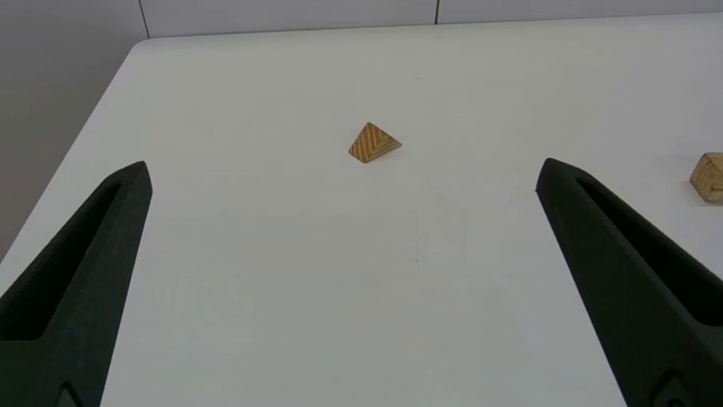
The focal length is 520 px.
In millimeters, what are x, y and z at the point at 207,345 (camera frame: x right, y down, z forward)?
(-99, 92, 324)

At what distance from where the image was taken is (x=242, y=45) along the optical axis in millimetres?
659

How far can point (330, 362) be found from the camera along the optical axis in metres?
0.318

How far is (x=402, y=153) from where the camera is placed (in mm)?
484

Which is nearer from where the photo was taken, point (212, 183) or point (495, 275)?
point (495, 275)

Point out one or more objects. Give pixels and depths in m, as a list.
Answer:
- triangle block [374,143]: 0.475 m

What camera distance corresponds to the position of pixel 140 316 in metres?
0.338

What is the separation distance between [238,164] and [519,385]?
29.6cm

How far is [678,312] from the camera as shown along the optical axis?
3.17 inches

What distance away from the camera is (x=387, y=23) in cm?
70.9

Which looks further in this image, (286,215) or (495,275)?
(286,215)

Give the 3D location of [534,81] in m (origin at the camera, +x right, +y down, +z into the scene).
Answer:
(0.190, -0.136, 0.591)

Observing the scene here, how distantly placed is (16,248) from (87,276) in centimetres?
37.8

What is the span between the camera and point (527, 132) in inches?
20.26

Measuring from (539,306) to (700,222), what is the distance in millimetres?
169

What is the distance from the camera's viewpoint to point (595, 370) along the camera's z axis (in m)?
0.321

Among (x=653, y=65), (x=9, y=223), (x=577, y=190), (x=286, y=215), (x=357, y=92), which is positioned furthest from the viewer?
(x=9, y=223)

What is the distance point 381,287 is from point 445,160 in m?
0.162
